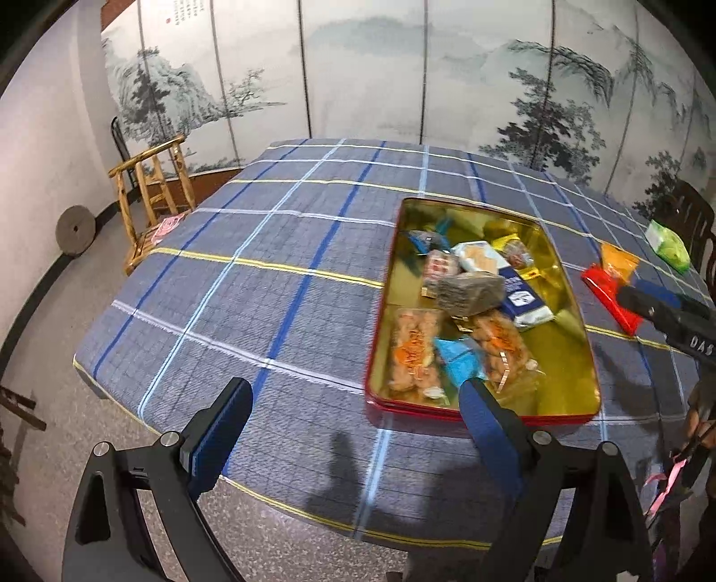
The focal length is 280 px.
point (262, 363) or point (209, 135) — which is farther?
point (209, 135)

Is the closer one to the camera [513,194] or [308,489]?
[308,489]

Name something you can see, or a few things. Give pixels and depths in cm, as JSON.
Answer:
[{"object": "counter", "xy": [278, 286], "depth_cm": 27.7}, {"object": "gold tin", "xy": [571, 358], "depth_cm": 18.3}]

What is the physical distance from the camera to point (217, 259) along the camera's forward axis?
31.2 cm

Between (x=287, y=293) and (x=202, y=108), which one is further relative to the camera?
(x=202, y=108)

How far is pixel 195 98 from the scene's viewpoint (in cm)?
98.4

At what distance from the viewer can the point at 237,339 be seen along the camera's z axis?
0.774 ft

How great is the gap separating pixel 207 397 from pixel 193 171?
1745 millimetres

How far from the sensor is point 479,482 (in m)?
0.151

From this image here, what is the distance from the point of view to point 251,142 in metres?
1.185

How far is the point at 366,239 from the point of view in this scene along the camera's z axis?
32.4 cm

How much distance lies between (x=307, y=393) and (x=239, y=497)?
2.307 feet

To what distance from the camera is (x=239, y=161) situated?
1.299 metres

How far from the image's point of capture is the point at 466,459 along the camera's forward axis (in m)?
0.164

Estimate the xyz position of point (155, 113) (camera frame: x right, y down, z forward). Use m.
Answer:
(-1.209, -1.152, 1.021)

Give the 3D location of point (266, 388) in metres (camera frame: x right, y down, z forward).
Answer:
(-0.072, 0.067, 0.205)

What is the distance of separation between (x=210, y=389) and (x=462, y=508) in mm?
216

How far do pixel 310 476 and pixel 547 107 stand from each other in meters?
1.309
